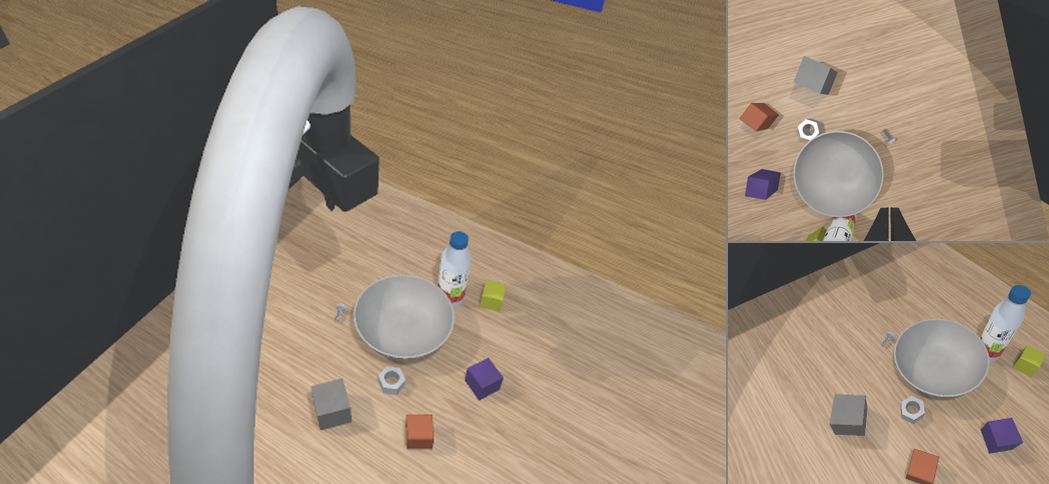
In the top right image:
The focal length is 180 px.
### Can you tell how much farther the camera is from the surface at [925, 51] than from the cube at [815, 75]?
5 cm

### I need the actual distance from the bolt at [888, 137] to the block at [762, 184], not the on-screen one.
26 cm

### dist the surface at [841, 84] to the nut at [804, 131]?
12 cm

